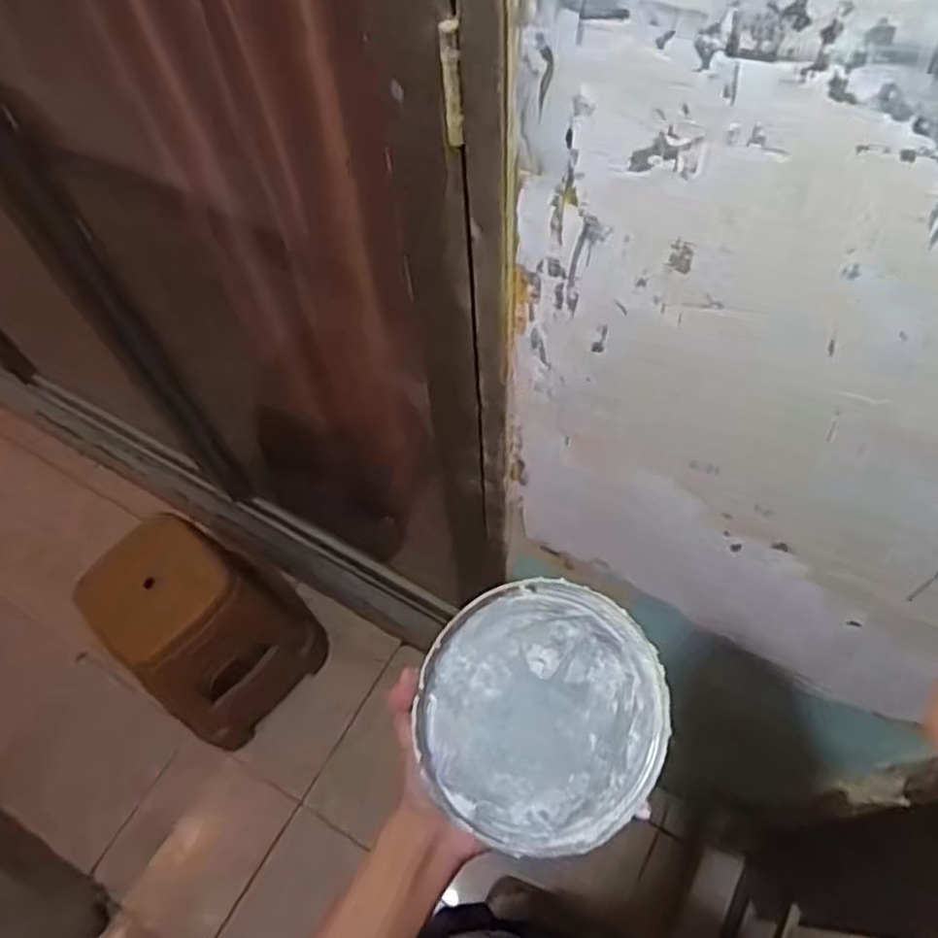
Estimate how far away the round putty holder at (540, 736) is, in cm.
45.0
